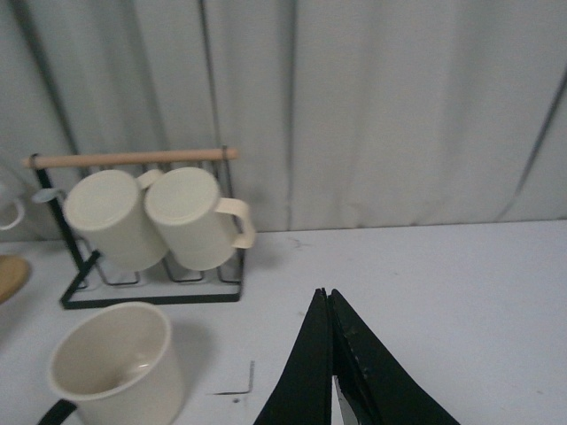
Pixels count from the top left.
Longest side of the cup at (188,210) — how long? around 11.3 cm
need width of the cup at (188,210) Maybe 7.4 cm.
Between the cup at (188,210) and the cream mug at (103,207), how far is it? Estimated: 8.2 cm.
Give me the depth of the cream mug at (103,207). Roughly 33.3 cm from the viewpoint.
